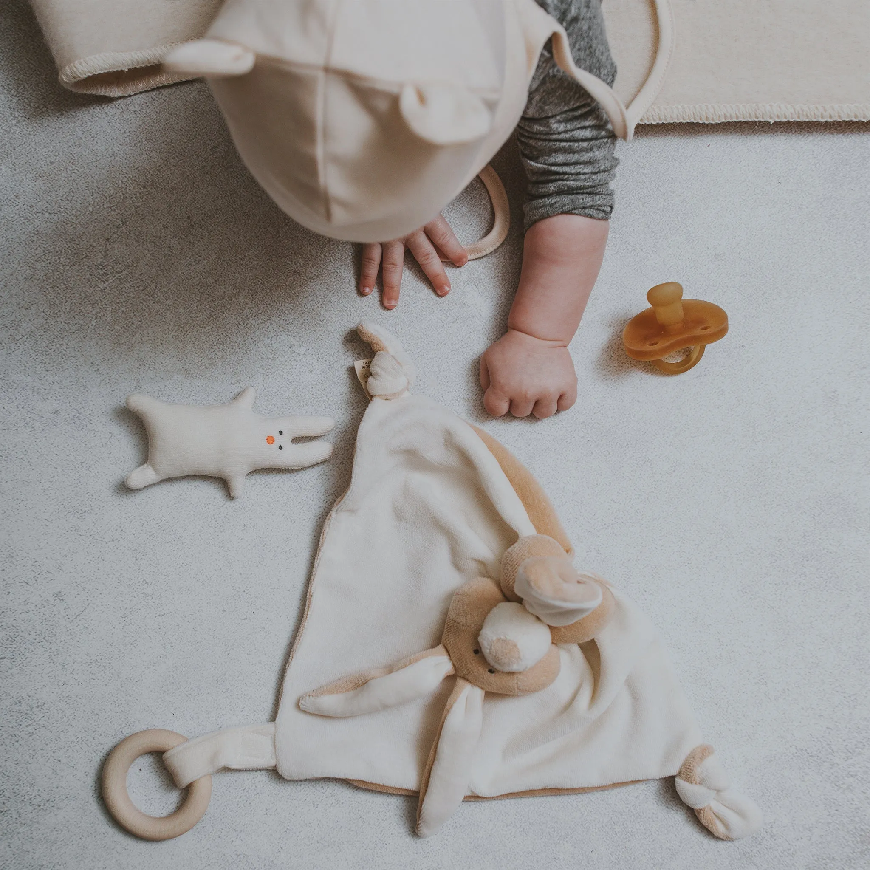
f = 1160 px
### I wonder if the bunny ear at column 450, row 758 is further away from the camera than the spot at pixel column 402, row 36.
Yes.

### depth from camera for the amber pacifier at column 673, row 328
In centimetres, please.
About 60.8 centimetres.

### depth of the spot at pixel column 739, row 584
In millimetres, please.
About 621 millimetres.

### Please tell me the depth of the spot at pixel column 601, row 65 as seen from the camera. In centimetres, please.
About 59.8 centimetres.

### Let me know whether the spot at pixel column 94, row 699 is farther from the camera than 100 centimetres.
No.

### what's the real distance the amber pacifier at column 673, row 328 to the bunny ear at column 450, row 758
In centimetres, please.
About 24.7 centimetres.

